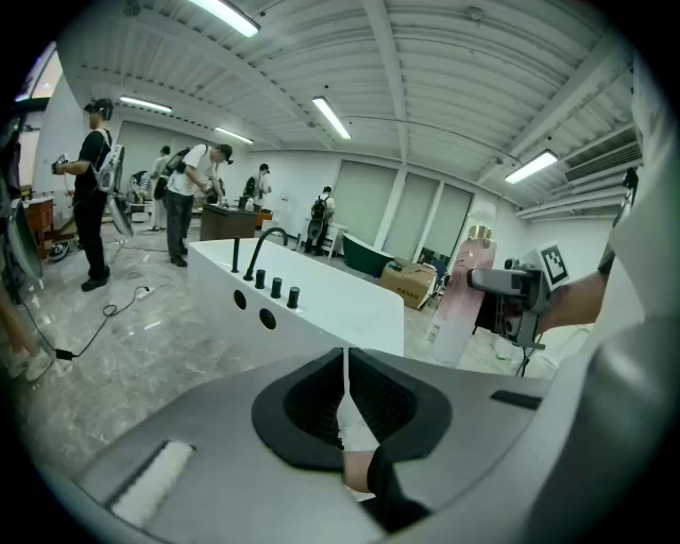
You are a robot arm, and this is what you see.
Tell me if the spot at column 291, row 307 is beyond 0.32m from the camera. Reply YES or NO.
=> YES.
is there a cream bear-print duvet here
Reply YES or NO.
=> NO.
which is deeper the spot at column 477, row 183 or the tub at column 318, row 293
=> spot at column 477, row 183
Please give distance of the spot at column 340, row 258 from the bottle at column 463, row 293. (in m) No need to be exact. Just the number.
=> 3.9
